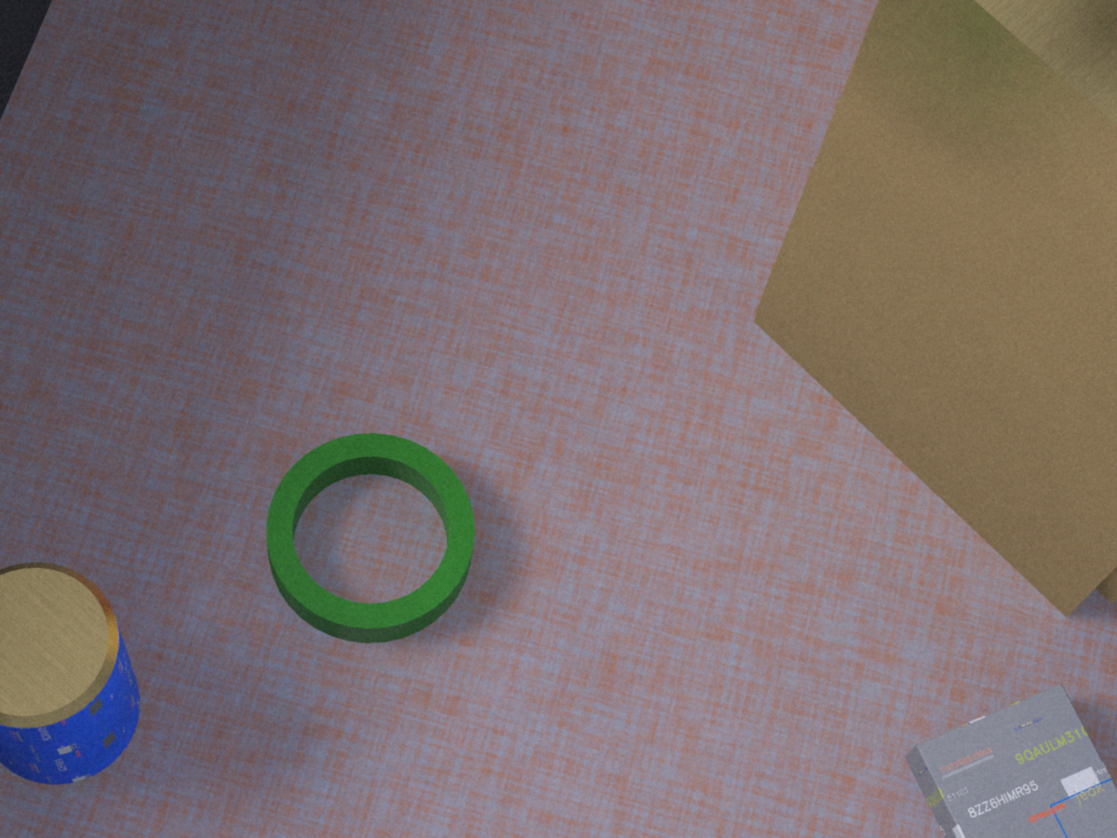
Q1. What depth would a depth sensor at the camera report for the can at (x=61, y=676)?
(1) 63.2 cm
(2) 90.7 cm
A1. 2

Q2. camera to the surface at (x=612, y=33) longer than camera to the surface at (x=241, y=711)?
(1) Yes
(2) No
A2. 1

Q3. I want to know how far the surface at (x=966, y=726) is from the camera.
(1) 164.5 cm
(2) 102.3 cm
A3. 2

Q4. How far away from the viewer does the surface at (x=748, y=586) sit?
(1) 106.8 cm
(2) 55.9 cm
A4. 1

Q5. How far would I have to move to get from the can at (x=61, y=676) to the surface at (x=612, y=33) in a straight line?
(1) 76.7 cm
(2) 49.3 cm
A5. 2

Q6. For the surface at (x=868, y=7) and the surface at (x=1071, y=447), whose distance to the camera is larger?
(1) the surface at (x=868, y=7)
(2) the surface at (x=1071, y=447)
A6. 1

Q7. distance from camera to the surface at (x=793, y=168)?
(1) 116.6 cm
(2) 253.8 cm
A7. 1

